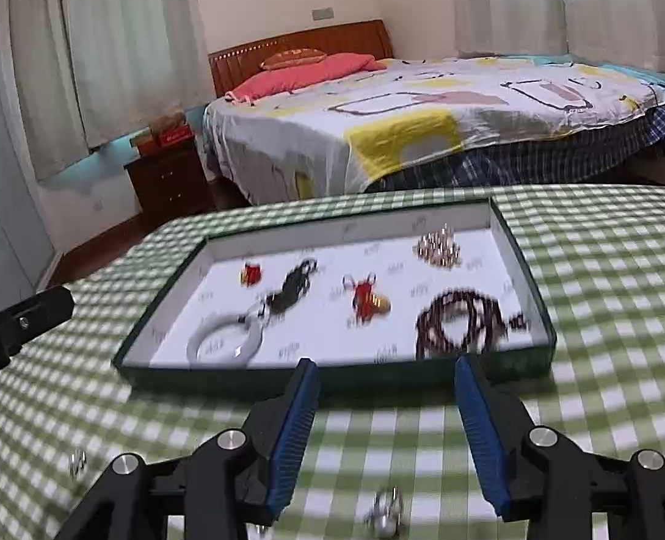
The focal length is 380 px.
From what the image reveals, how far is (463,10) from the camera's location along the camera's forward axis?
5.488 feet

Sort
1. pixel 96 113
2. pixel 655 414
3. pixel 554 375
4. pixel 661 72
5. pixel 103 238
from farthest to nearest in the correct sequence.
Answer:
1. pixel 103 238
2. pixel 96 113
3. pixel 661 72
4. pixel 554 375
5. pixel 655 414

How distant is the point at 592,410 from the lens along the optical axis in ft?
0.56

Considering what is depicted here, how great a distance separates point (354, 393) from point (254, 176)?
1.15 meters

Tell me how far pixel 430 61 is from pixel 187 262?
223.2 centimetres

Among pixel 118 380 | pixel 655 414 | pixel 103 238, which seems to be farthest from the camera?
pixel 103 238

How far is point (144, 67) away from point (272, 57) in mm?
857

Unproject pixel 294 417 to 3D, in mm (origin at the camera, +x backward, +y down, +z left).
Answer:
(-93, 38, 11)

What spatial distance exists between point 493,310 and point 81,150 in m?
2.54

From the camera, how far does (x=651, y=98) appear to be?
0.86m

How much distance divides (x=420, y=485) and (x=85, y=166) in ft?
8.88

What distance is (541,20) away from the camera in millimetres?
1262

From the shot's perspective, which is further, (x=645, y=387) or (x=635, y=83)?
(x=635, y=83)

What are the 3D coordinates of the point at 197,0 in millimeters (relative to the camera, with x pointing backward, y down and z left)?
(-1850, -1724, 951)

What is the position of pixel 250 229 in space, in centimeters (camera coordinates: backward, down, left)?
(-42.3, -4.6, 9.5)

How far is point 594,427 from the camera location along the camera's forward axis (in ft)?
0.53

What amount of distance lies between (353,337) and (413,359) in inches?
3.32

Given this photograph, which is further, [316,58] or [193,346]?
[316,58]

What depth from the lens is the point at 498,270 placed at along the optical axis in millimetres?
304

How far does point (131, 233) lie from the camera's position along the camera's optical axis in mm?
2298

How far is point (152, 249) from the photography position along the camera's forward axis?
59.6cm

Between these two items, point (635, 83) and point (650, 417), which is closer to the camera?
point (650, 417)

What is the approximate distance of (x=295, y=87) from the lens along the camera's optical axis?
1.92 meters
